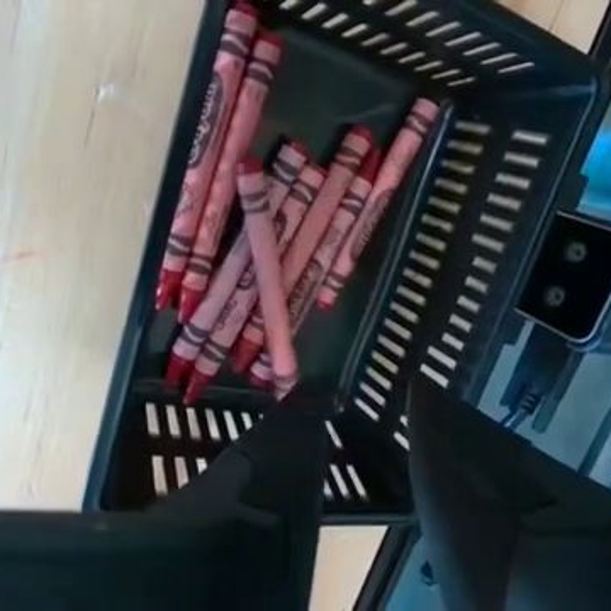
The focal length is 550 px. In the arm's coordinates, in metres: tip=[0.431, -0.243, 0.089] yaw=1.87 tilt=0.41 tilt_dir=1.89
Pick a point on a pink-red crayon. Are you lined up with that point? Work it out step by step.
Pink-red crayon: pixel (262, 65)
Spot straight below the gripper: (252, 290)
Error right in the picture ≈ 0.005 m
Error up in the picture ≈ 0.068 m
Picture right, in the arm's axes = (cos(yaw), sin(yaw)) = (cos(1.87), sin(1.87)) = (-0.295, 0.956)
Picture up, in the arm's axes = (-sin(yaw), cos(yaw)) = (-0.956, -0.295)
Move = error right × picture right + error up × picture up = 0.005 × (-0.295, 0.956) + 0.068 × (-0.956, -0.295) = (-0.066, -0.015) m
Goal = tip + move = (0.431, -0.243) + (-0.066, -0.015) = (0.365, -0.258) m
Length of the move = √((-0.066)² + (-0.015)²) = 0.068 m
Lined up (within 0.02 m)? 0.068 ≥ 0.02, so no
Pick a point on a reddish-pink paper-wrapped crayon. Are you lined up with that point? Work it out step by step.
Reddish-pink paper-wrapped crayon: pixel (425, 109)
Spot straight below the gripper: (252, 290)
Error right in the picture ≈ 0.064 m
Error up in the picture ≈ 0.057 m
Picture right, in the arm's axes = (cos(yaw), sin(yaw)) = (cos(1.87), sin(1.87)) = (-0.295, 0.956)
Picture up, in the arm's axes = (-sin(yaw), cos(yaw)) = (-0.956, -0.295)
Move = error right × picture right + error up × picture up = 0.064 × (-0.295, 0.956) + 0.057 × (-0.956, -0.295) = (-0.073, 0.044) m
Goal = tip + move = (0.431, -0.243) + (-0.073, 0.044) = (0.358, -0.199) m
Length of the move = √((-0.073)² + 0.044²) = 0.085 m
Lined up (within 0.02 m)? 0.085 ≥ 0.02, so no
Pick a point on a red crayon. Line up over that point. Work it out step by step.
Red crayon: pixel (289, 162)
Spot straight below the gripper: (252, 290)
Error right in the picture ≈ 0.014 m
Error up in the picture ≈ 0.041 m
Picture right, in the arm's axes = (cos(yaw), sin(yaw)) = (cos(1.87), sin(1.87)) = (-0.295, 0.956)
Picture up, in the arm's axes = (-sin(yaw), cos(yaw)) = (-0.956, -0.295)
Move = error right × picture right + error up × picture up = 0.014 × (-0.295, 0.956) + 0.041 × (-0.956, -0.295) = (-0.043, 0.001) m
Goal = tip + move = (0.431, -0.243) + (-0.043, 0.001) = (0.388, -0.242) m
Length of the move = √((-0.043)² + 0.001²) = 0.043 m
Lined up to begin with (within 0.02 m)? 0.043 ≥ 0.02, so no
